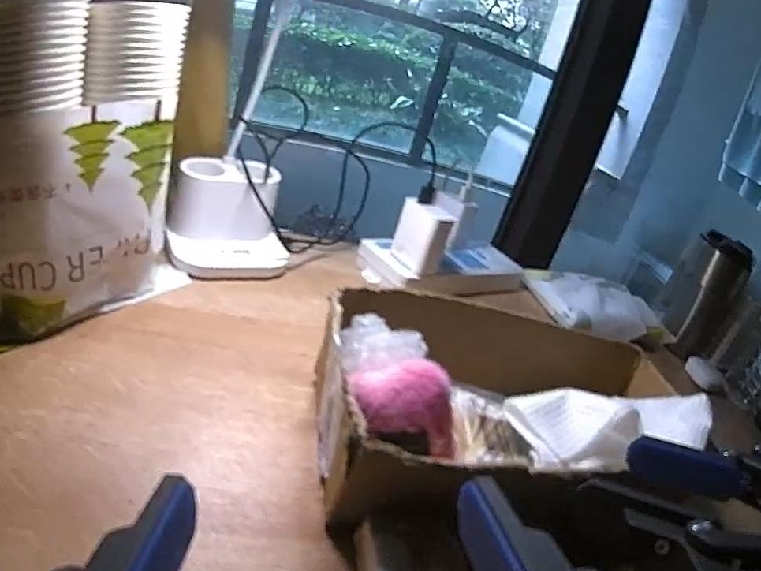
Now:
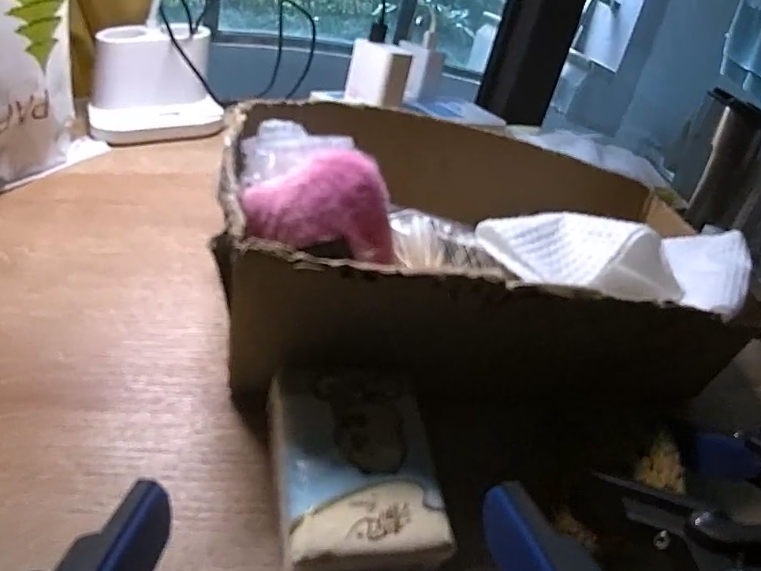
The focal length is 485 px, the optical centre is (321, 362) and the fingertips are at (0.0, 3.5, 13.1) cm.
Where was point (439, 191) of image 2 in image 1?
[475, 361]
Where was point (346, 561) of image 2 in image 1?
out of view
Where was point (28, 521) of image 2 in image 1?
out of view
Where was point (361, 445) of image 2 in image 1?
[427, 569]
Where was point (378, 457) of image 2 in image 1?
out of view
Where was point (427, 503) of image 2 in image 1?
out of view
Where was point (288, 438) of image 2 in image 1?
[379, 564]
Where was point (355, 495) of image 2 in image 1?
out of view
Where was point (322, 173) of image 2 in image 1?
[411, 382]
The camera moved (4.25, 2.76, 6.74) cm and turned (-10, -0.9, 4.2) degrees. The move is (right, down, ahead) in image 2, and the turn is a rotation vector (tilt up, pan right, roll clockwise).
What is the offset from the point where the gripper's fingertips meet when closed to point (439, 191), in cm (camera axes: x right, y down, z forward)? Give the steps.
In image 1: (475, 361)
Lens distortion: too large to triangulate
Estimated depth ≈ 24.4 cm
Right of the camera ≈ 6.4 cm
Down from the camera ≈ -9.2 cm
Offset = (right, down, depth) - fingertips = (6.4, -9.2, 24.4) - (0.0, 3.5, 13.1) = (6.4, -12.7, 11.3) cm
Between the fingers? no
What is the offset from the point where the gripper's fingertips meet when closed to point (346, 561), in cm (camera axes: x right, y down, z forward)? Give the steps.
In image 1: out of view, so can't triangulate
Estimated depth ≈ 11.7 cm
Right of the camera ≈ 0.7 cm
Down from the camera ≈ 5.1 cm
Offset = (right, down, depth) - fingertips = (0.7, 5.1, 11.7) - (0.0, 3.5, 13.1) = (0.7, 1.6, -1.4) cm
Between the fingers? maybe
